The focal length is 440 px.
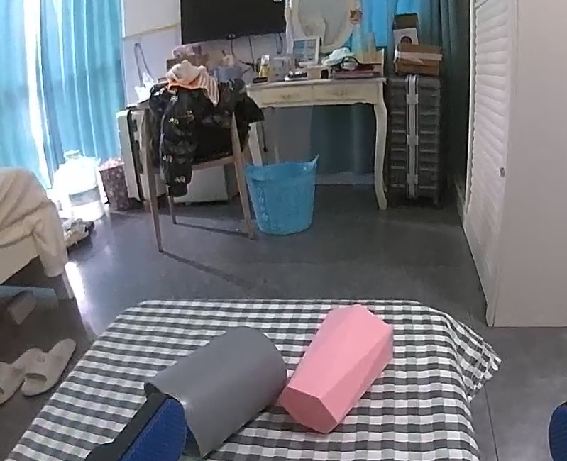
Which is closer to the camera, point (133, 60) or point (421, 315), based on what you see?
point (421, 315)

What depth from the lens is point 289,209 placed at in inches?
80.52

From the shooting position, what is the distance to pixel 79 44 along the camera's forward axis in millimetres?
3061

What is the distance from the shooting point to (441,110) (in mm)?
2085

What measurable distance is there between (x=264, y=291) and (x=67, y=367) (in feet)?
2.50

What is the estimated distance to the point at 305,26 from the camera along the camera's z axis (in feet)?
7.87

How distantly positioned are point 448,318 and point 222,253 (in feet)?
5.18

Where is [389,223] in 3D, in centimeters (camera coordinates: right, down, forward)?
(52.2, -3.9, 211.5)

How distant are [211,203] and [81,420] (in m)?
2.33

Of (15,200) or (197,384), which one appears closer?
(197,384)

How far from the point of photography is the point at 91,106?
321.6 centimetres

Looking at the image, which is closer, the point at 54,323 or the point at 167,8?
the point at 54,323

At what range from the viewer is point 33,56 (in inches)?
121.89

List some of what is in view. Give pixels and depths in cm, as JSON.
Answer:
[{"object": "grey cup", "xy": [228, 389], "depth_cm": 30.1}, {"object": "chair", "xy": [200, 152], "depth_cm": 183.2}, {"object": "blue basket", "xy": [282, 198], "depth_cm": 201.5}]

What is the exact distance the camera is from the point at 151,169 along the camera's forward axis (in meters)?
1.92

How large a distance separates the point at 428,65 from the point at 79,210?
7.361 feet

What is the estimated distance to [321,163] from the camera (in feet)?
8.98

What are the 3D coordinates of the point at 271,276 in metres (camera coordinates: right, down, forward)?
(-0.048, 0.177, 1.704)
